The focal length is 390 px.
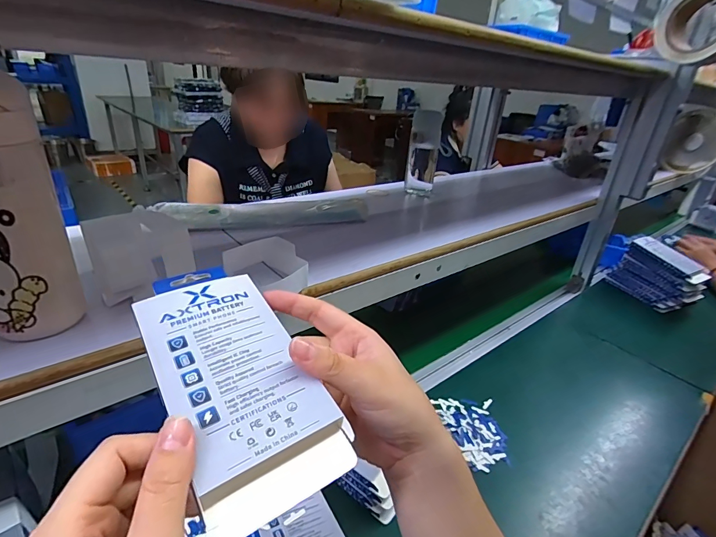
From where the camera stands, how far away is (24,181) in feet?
0.919

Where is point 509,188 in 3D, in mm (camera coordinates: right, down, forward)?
(424, -225, 1088)

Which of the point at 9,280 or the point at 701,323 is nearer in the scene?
the point at 9,280

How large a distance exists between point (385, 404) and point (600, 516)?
41.0 cm

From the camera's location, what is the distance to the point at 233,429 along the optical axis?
0.649ft

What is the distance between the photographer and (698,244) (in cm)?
107.0

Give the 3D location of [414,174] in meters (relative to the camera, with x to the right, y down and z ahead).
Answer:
(0.111, -0.188, 0.772)

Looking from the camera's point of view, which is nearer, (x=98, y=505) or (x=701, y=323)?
(x=98, y=505)

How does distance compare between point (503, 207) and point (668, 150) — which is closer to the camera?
point (503, 207)

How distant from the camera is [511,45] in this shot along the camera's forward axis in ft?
1.327

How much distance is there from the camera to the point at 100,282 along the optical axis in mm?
370

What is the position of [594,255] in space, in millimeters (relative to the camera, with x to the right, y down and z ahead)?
(568, -31, 932)

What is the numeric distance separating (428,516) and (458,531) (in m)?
0.026

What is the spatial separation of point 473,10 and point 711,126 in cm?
89.5

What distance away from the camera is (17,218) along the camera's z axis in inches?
10.85

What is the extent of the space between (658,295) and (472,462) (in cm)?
68.2

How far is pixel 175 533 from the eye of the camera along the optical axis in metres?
0.160

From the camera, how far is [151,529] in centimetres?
15.5

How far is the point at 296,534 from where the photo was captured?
381mm

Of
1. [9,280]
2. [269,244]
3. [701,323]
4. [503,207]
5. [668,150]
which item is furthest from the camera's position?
[668,150]

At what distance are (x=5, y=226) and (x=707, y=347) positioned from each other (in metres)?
1.203

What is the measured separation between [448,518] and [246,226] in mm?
432

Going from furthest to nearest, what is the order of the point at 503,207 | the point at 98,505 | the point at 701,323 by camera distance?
the point at 503,207
the point at 701,323
the point at 98,505
